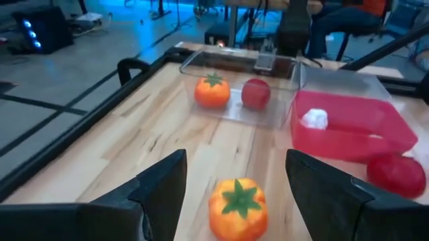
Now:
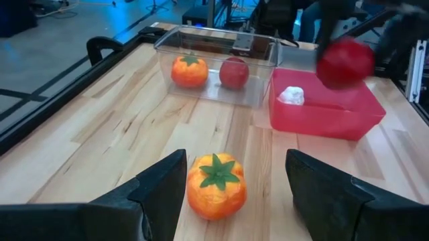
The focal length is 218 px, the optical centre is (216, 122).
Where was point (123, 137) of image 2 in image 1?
[148, 156]
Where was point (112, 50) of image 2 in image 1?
[140, 70]
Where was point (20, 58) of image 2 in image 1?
[57, 73]
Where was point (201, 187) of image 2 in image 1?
[223, 213]
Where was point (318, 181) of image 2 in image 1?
on the gripper
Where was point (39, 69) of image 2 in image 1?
[72, 83]
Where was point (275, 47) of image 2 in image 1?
[297, 68]
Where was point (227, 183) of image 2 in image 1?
[249, 211]
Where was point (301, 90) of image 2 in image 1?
[324, 113]
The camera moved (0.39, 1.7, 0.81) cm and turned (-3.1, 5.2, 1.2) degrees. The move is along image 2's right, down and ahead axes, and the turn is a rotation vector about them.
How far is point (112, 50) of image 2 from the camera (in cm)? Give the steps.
In image 1: (140, 70)
Lens distortion: small
With the camera's turn undone = (140, 70) rotated by (3.1, -5.2, -1.2) degrees = (114, 57)
Disparity in y = 57 − 50 = 7 px, too small to triangulate
Estimated depth ≈ 58.1 cm
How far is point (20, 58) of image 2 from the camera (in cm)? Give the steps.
In image 1: (57, 73)
Lens distortion: small
With the camera's turn undone = (57, 73) rotated by (3.1, -5.2, -1.2) degrees = (21, 60)
Disparity in y = 60 − 58 = 2 px, too small to triangulate
Estimated depth ≈ 222.0 cm
